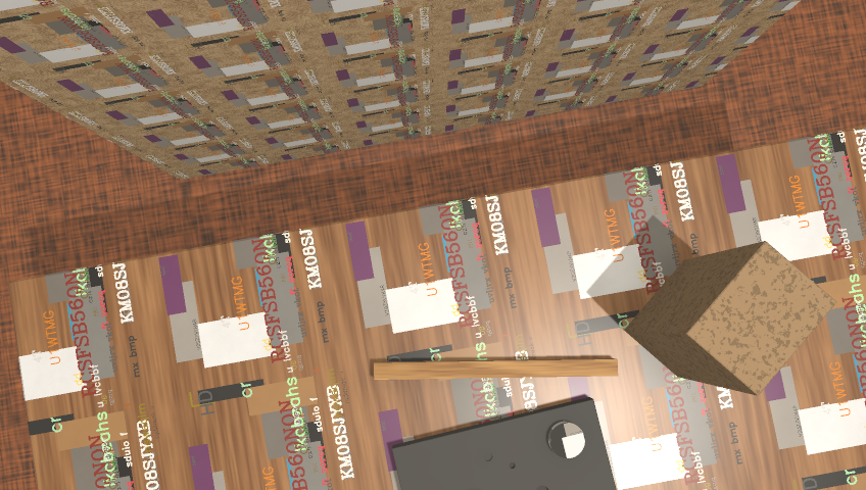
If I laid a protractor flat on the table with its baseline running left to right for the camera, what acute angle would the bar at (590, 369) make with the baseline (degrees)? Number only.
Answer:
1
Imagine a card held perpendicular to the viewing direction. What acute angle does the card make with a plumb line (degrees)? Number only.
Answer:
85
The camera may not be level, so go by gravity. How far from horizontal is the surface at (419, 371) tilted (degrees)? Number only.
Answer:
0
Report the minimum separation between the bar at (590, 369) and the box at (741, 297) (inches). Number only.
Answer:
1
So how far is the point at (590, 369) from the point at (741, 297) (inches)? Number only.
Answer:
9
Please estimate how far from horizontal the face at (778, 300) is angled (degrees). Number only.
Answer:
0
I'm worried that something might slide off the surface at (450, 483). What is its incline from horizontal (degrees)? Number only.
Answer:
0
